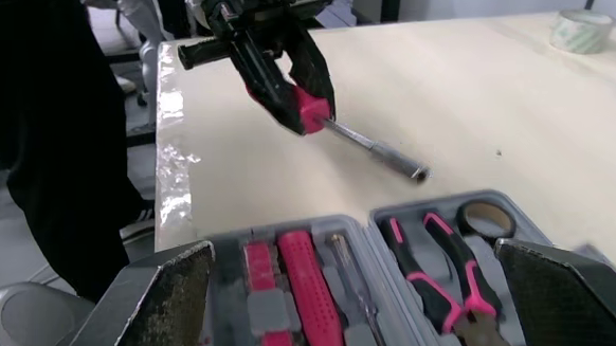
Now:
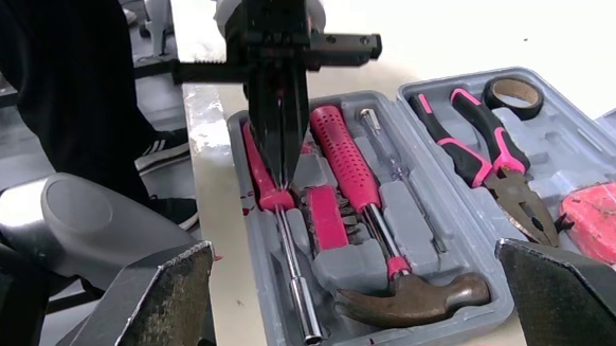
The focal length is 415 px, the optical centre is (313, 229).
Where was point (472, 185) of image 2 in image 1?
[441, 331]
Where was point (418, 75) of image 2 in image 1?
[390, 193]
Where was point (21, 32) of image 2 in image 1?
[14, 112]
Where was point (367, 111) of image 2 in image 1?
[338, 238]
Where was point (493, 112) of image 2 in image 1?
[465, 241]
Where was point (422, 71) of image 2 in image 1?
[396, 186]
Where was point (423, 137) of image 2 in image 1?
[393, 272]
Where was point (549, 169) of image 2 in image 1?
hidden
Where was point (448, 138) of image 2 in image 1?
[418, 272]
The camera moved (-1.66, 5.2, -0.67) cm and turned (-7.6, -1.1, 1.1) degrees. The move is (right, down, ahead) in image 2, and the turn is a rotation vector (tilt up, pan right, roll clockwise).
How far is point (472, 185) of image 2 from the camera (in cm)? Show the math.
In image 1: (441, 331)
Lens distortion: small
Without the rotation = (441, 331) rotated by (7.6, 1.1, -1.1) degrees = (448, 272)
Parallax in y = 272 − 185 = 87 px
Pixels from centre = 272 − 229 = 43 px
Depth = (focal length × move down − pixels from centre × move ahead) / parallax = (415 × 5.2 − 43 × (-0.67)) / 87 = (2158 − (-28.81)) / 87 = 2186.81 / 87 = 25.1 cm
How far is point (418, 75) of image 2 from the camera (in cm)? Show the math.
In image 1: (390, 193)
Lens distortion: small
Without the rotation = (390, 193) rotated by (7.6, 1.1, -1.1) degrees = (399, 135)
Parallax in y = 135 − 75 = 60 px
Pixels from centre = 135 − 229 = -94 px
Depth = (focal length × move down − pixels from centre × move ahead) / parallax = (415 × 5.2 − (-94) × (-0.67)) / 60 = (2158 − 62.98) / 60 = 2095.02 / 60 = 34.9 cm
